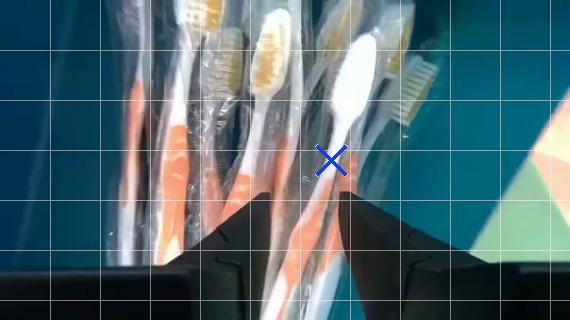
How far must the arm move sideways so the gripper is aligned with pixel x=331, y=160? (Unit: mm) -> right by 9 millimeters
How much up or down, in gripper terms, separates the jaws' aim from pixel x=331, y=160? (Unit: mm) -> up by 13 millimeters
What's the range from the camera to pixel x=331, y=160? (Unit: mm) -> ~118 millimeters
